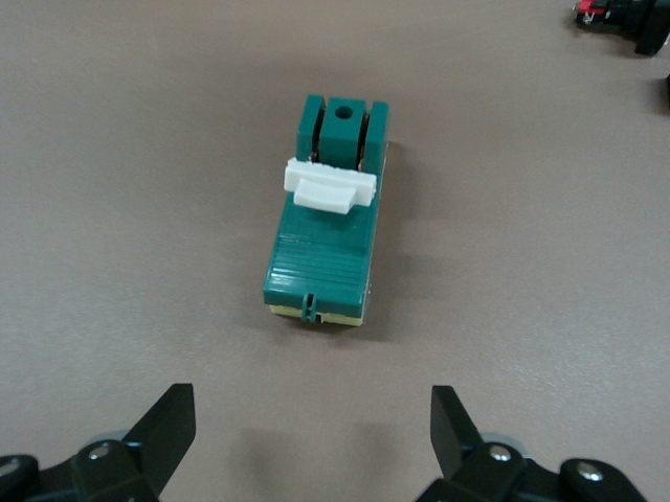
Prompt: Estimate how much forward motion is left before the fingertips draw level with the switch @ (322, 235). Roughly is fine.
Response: ~1 in

